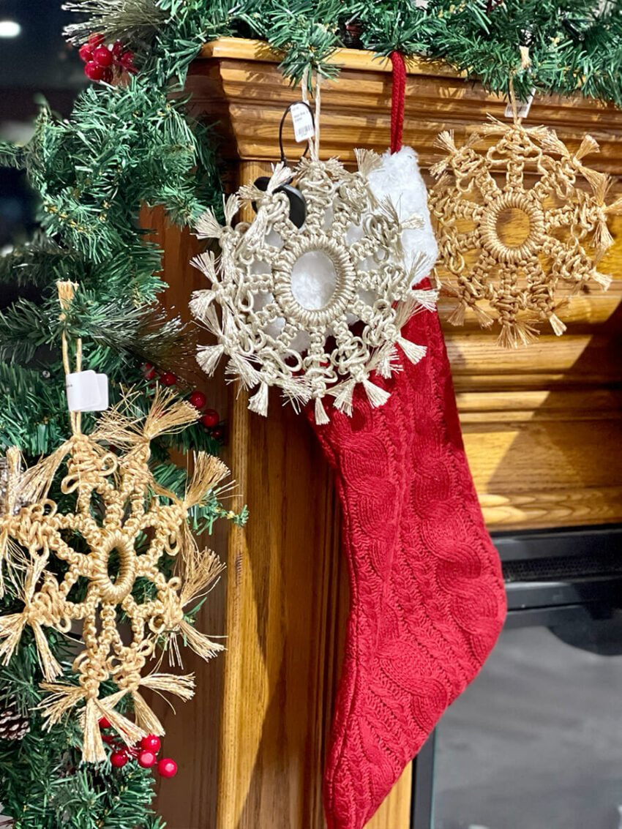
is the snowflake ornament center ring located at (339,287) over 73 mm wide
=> no
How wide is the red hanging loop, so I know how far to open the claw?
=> 9 mm
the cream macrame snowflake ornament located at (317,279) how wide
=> 178 mm
